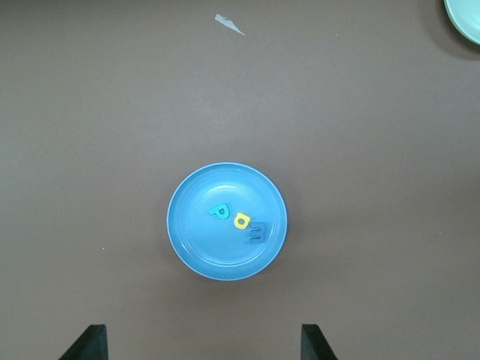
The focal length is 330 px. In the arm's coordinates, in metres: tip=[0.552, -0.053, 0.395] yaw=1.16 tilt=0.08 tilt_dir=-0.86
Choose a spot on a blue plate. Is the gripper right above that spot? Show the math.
Blue plate: pixel (226, 216)
Going straight down, the gripper lands at: (228, 206)
Error right in the picture ≈ -0.003 m
Error up in the picture ≈ -0.016 m
Picture right, in the arm's axes = (cos(yaw), sin(yaw)) = (cos(1.16), sin(1.16)) = (0.399, 0.917)
Picture up, in the arm's axes = (-sin(yaw), cos(yaw)) = (-0.917, 0.399)
Move = error right × picture right + error up × picture up = -0.003 × (0.399, 0.917) + (-0.016) × (-0.917, 0.399) = (0.013, -0.009) m
Target = tip + move = (0.552, -0.053) + (0.013, -0.009) = (0.565, -0.062) m
Length of the move = √(0.013² + (-0.009)²) = 0.016 m
Lined up (within 0.02 m)? 0.016 < 0.02, so yes
